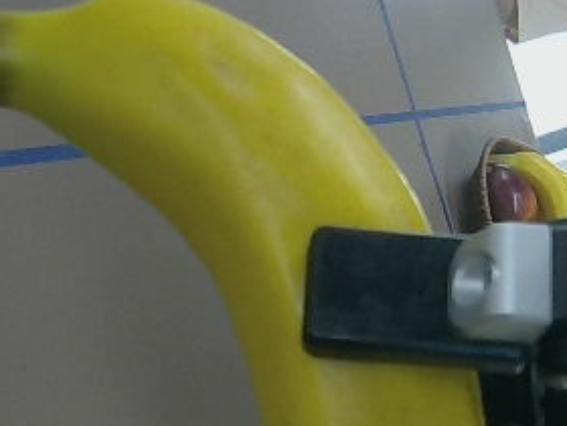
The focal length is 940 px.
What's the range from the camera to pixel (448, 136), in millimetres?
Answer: About 1132 mm.
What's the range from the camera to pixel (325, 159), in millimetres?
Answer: About 183 mm.
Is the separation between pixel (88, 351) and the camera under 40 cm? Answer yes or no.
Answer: No.
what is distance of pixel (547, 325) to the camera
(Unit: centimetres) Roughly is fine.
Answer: About 16 cm.
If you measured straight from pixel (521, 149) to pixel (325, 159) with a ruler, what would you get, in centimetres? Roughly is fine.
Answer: About 107 cm.
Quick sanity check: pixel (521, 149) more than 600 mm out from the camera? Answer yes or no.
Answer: Yes.
